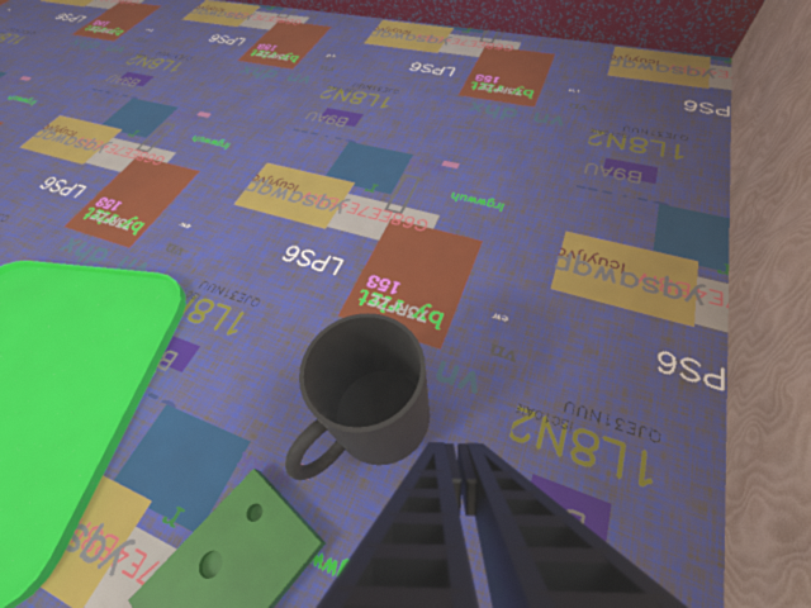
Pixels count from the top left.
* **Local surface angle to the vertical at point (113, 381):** 90°
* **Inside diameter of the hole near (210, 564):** 17 millimeters
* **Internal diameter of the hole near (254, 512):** 12 millimeters
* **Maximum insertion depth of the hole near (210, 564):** 5 millimeters
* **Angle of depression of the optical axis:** 58°
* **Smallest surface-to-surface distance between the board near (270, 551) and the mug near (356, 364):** 30 millimeters
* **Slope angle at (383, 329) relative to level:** 90°
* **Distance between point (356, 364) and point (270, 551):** 143 millimeters
